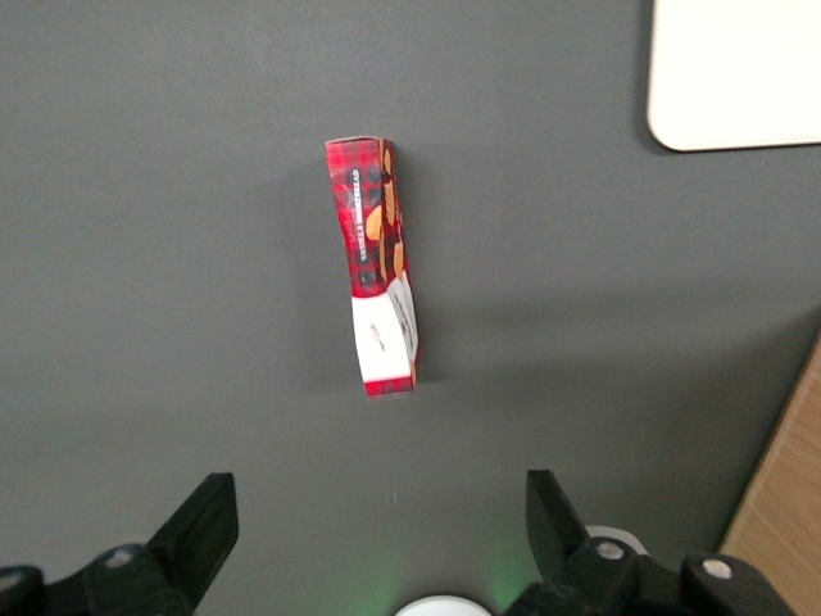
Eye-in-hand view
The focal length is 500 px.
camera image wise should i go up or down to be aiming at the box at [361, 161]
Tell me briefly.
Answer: Up, in its own frame.
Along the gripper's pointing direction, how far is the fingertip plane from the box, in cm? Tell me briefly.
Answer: About 24.2 centimeters along the axis.
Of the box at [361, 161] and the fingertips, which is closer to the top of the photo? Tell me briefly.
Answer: The box at [361, 161] is closer to the top edge than the fingertips.
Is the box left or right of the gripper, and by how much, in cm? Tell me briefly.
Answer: Estimate: 2.7 centimeters left.
